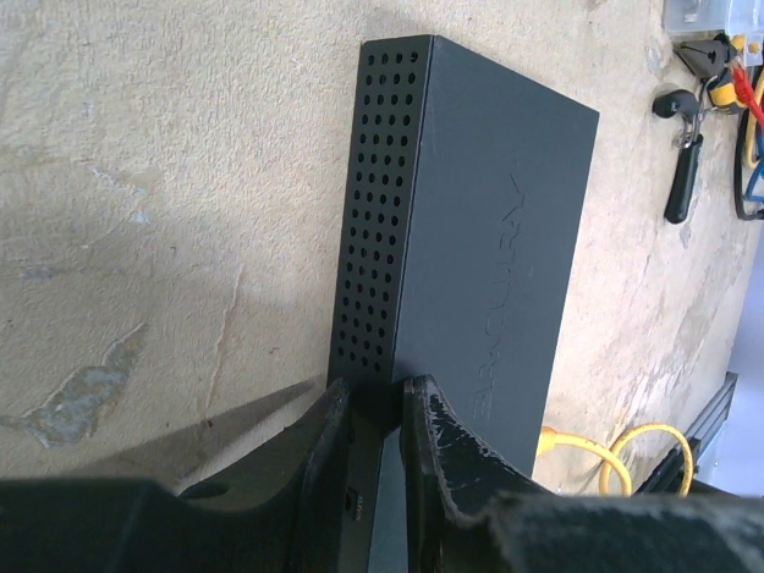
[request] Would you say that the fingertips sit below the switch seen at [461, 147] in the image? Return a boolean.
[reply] true
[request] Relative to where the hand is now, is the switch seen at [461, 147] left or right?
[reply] right
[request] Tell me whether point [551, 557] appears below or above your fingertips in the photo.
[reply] below
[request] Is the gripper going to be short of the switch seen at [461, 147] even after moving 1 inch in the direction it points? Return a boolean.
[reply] true
